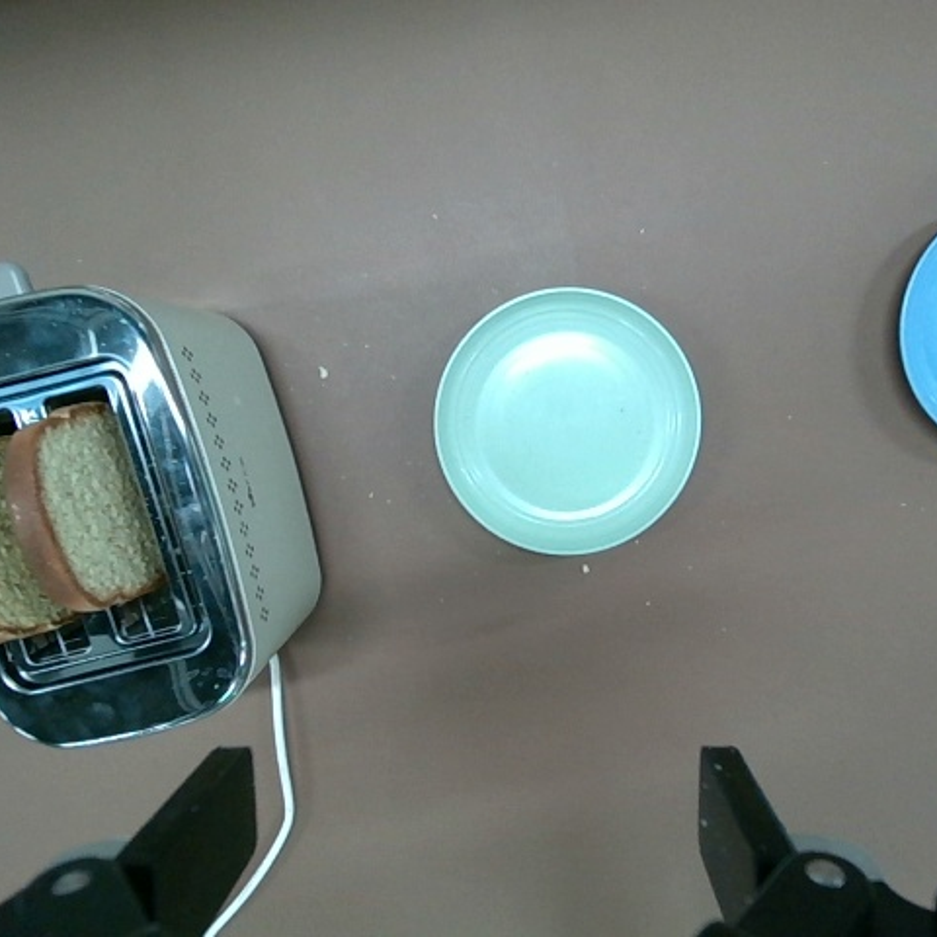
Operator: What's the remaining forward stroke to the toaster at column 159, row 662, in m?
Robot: Still 0.25m.
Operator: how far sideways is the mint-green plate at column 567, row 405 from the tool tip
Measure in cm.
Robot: Roughly 4cm to the right for the mint-green plate at column 567, row 405.
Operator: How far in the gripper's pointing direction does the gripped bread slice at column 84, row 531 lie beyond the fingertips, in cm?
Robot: 22cm forward.
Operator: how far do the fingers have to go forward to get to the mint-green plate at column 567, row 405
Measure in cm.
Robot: 42cm or so.
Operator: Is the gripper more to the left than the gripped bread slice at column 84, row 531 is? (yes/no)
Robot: No.
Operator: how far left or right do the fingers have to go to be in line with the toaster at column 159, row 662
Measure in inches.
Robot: Should be 8in to the left.
